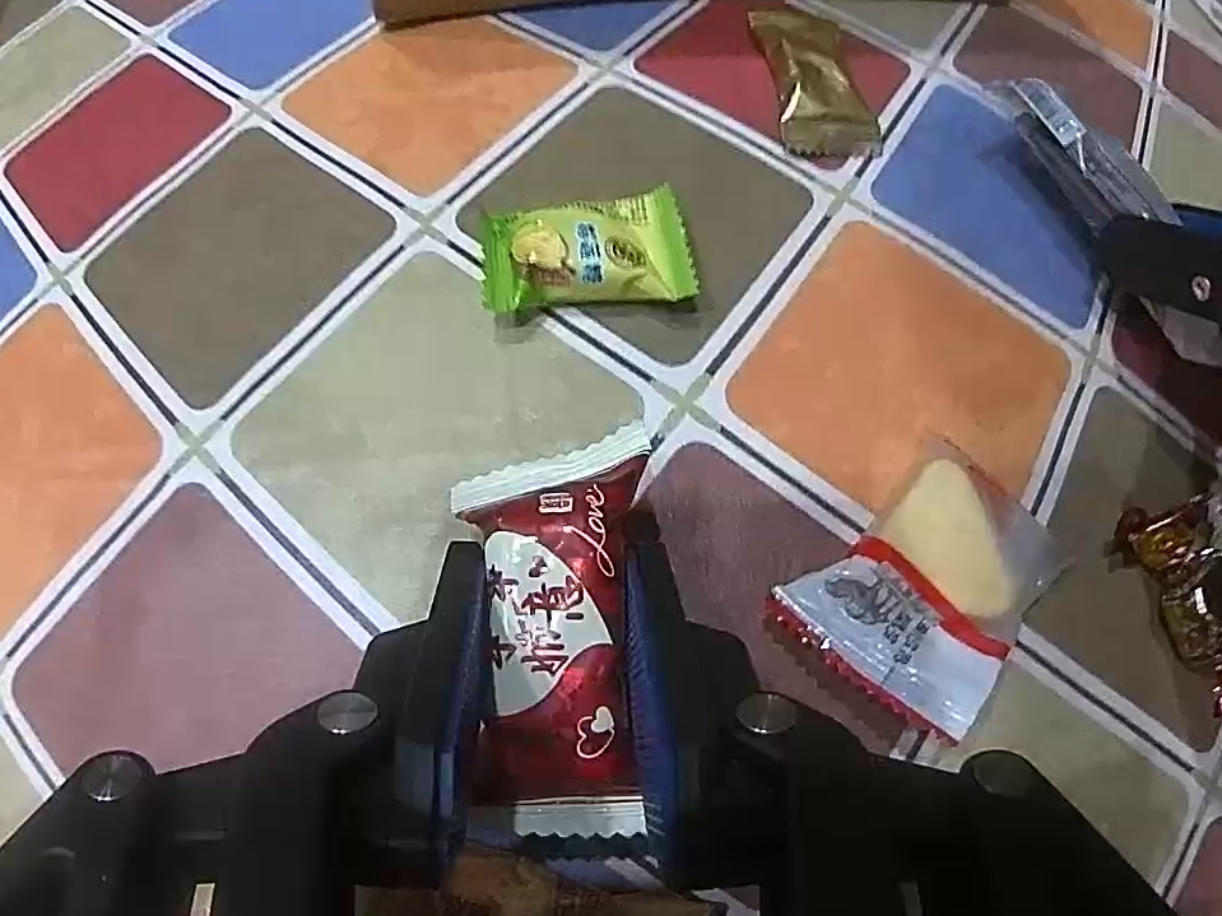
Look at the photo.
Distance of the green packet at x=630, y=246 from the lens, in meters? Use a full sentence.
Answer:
From the viewpoint of this photo, the green packet at x=630, y=246 is 0.166 meters away.
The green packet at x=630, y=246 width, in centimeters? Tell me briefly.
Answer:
Edge to edge, the green packet at x=630, y=246 spans 2.2 centimeters.
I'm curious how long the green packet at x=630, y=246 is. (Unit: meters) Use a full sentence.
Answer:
The physical length of the green packet at x=630, y=246 comes to roughly 0.045 meters.
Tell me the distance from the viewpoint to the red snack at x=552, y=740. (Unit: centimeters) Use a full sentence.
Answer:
Along the camera's viewing axis, the red snack at x=552, y=740 is 9.4 centimeters out.
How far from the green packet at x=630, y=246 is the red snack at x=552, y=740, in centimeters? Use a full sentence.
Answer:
Taking depth into account, the red snack at x=552, y=740 and the green packet at x=630, y=246 are 10.5 centimeters apart.
